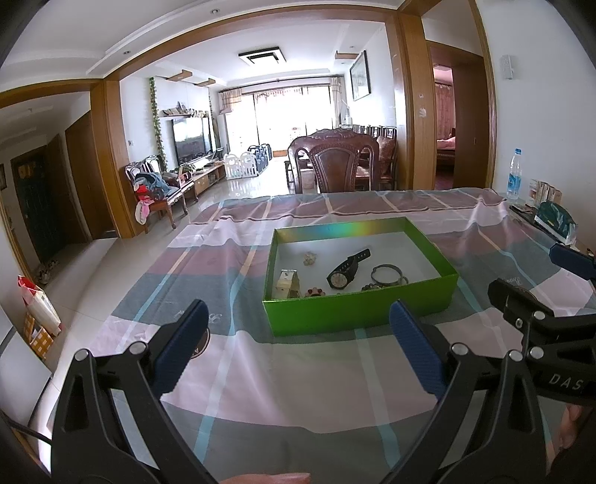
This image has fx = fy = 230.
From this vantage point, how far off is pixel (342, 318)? 0.288 m
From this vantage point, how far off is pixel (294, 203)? 0.782 m
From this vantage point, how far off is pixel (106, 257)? 2.194 m
